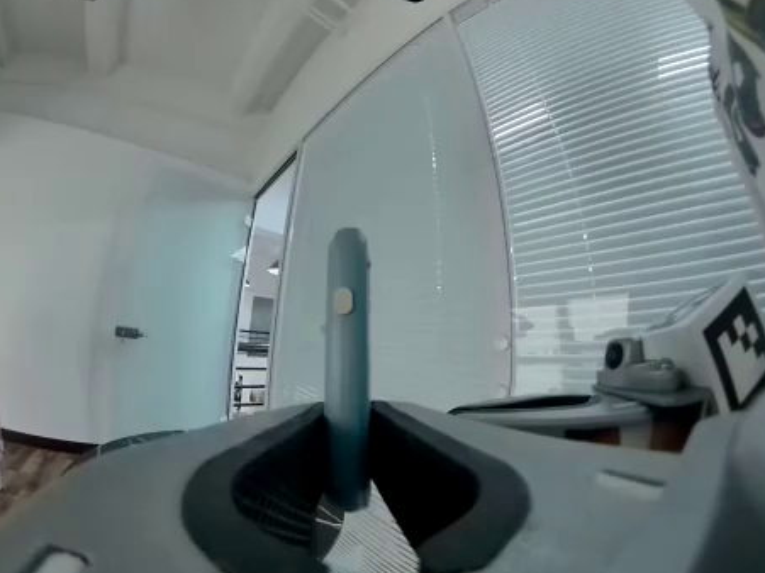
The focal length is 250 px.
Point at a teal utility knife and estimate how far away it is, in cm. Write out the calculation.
Pixel: (346, 346)
Edge pixels: (324, 368), (368, 368)
Apparent size = 368 - 324 = 44 px
True size ~ 1.7 cm
Depth = focal length * true size / apparent size = 250 * 1.7 / 44 = 9.7 cm
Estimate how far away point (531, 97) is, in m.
0.493
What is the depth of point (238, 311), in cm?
210.5
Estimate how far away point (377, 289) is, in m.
0.816
